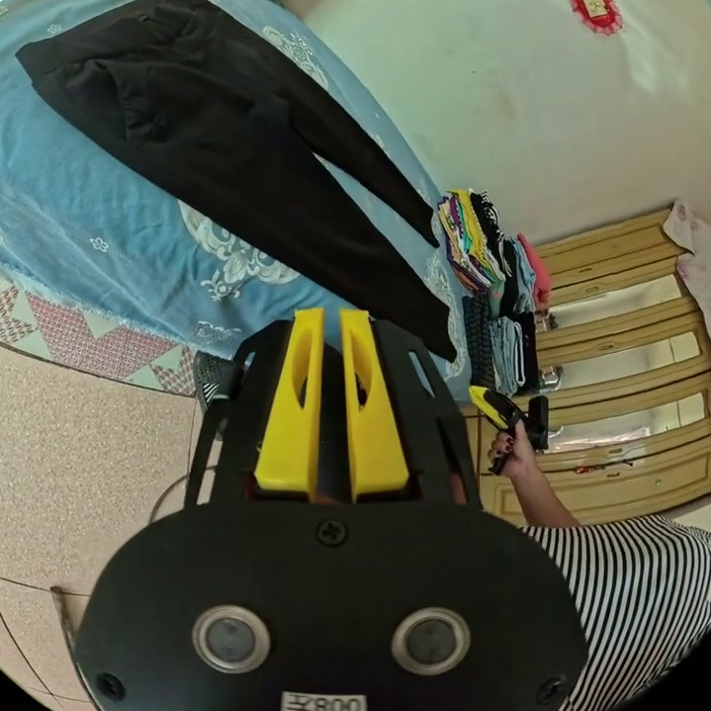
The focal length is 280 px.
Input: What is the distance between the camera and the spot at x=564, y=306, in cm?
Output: about 232.4 cm
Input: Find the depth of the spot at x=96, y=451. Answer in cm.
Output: about 83.9 cm
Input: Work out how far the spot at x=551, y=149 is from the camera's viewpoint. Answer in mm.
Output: about 1386 mm
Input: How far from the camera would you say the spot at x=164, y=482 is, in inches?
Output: about 42.9 in
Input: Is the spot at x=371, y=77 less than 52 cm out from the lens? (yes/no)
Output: no
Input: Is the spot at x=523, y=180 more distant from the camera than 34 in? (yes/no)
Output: yes
